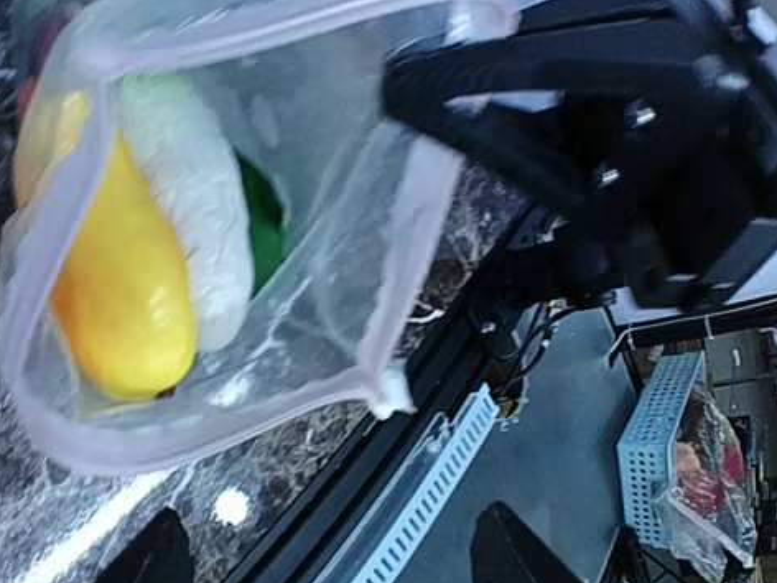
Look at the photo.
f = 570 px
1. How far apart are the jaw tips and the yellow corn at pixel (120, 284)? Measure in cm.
11.9cm
